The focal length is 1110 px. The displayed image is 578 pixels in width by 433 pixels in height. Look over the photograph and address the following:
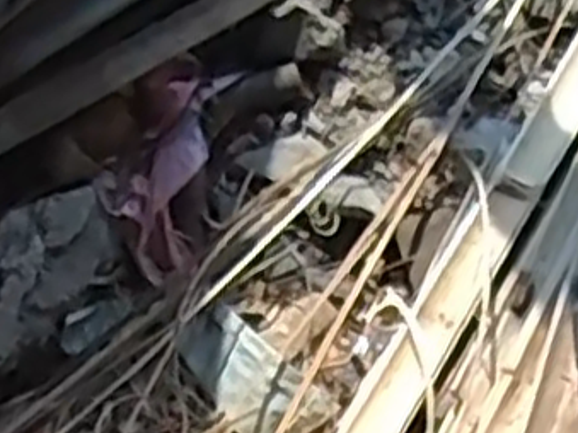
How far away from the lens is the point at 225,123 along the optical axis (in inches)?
40.40

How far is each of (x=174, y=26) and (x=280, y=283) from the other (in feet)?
0.826

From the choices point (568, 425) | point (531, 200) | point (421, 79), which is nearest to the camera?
point (568, 425)

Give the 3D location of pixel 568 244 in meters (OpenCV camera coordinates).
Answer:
(0.230, 0.023, 0.911)

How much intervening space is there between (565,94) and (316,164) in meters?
0.233

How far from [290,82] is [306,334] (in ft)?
0.769

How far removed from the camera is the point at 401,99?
103.8cm

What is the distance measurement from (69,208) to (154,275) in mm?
98

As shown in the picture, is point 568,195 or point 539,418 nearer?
point 539,418

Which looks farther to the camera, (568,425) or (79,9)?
(79,9)

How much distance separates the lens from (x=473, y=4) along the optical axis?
3.625 feet

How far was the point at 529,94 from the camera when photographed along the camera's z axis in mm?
1076

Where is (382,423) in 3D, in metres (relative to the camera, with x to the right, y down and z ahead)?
(0.074, 0.163, 0.877)

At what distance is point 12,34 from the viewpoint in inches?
38.28

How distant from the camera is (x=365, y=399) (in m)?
0.895

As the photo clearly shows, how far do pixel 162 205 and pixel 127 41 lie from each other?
0.500ft

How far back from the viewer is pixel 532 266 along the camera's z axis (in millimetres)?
926

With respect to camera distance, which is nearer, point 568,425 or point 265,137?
point 568,425

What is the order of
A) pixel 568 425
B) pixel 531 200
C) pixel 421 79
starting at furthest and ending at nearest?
1. pixel 421 79
2. pixel 531 200
3. pixel 568 425

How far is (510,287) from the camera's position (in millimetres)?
922

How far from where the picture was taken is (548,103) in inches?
39.40

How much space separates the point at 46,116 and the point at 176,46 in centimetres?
13.2

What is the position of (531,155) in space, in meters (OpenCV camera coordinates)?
(0.214, -0.053, 0.979)
